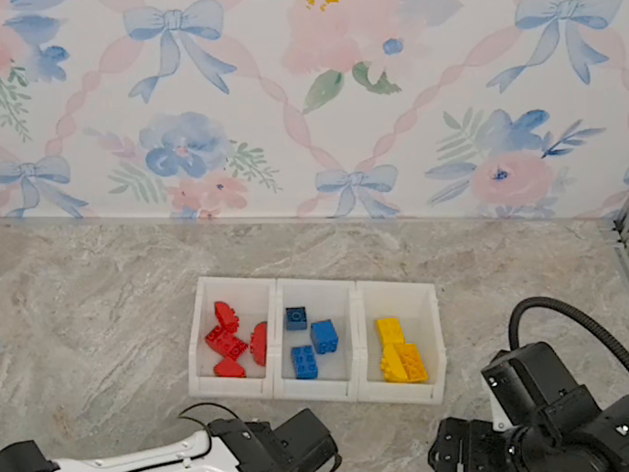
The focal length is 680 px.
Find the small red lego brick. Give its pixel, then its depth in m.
(230, 368), 1.035 m
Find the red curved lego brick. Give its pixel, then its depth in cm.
(228, 324), 106.9 cm
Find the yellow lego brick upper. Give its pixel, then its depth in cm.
(392, 333), 106.0 cm
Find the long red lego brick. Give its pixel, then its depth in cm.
(224, 337), 105.1 cm
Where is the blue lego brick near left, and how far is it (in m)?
(306, 368), 1.018 m
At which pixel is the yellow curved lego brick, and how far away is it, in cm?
(416, 372), 101.1 cm
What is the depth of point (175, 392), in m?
1.01
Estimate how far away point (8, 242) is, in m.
1.21
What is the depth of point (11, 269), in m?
1.17
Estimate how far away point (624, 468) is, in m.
0.52
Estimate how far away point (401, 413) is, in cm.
99.3
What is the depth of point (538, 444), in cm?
62.4
